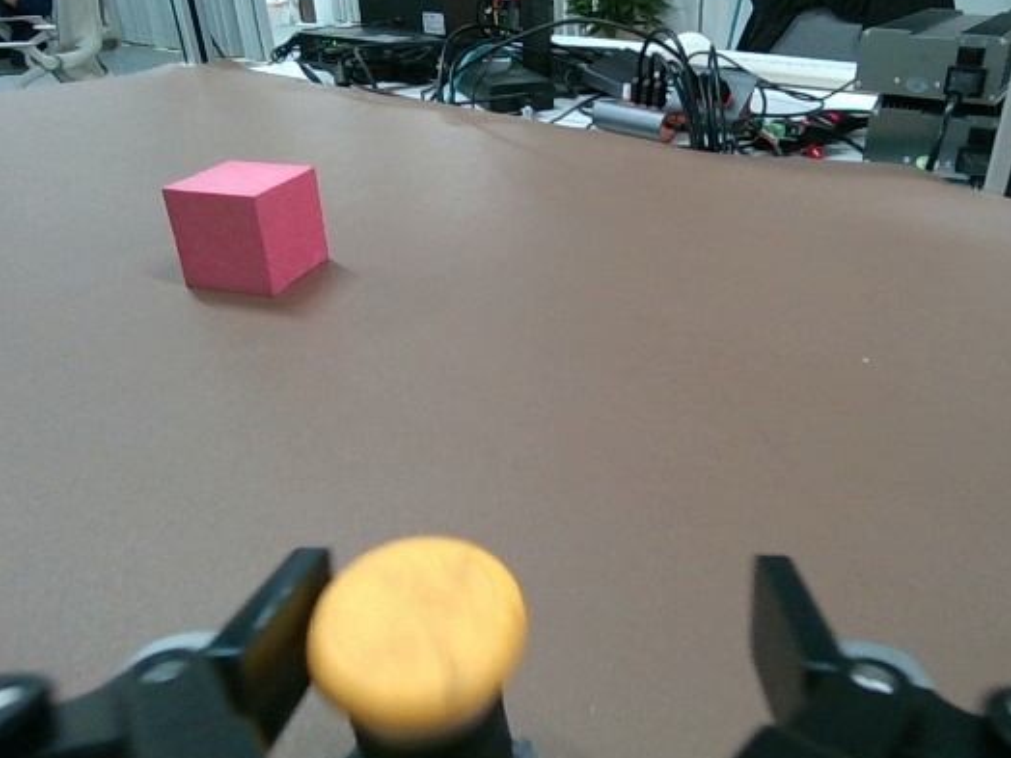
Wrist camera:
Query: Measure the width of the cap from the image. No need to be exact.
Result: That'd be about 33 mm.
